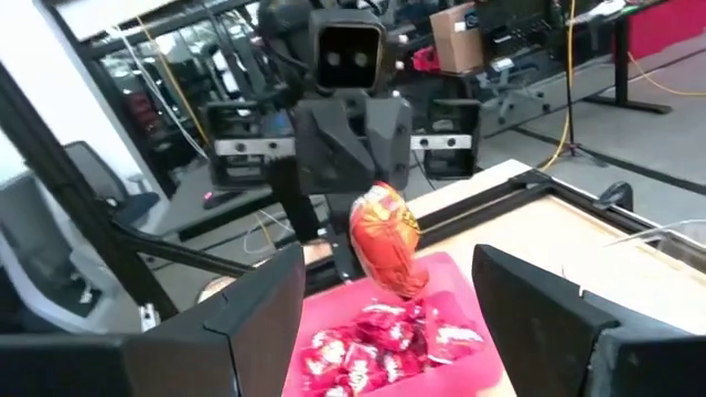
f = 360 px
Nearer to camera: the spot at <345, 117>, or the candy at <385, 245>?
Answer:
candy at <385, 245>
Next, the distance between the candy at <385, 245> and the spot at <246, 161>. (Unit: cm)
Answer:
12.5
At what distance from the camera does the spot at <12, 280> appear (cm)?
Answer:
126.5
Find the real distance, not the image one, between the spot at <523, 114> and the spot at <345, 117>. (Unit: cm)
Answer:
361.2
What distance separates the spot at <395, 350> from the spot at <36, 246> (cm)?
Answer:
167.7
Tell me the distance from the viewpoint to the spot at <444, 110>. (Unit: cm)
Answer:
25.1
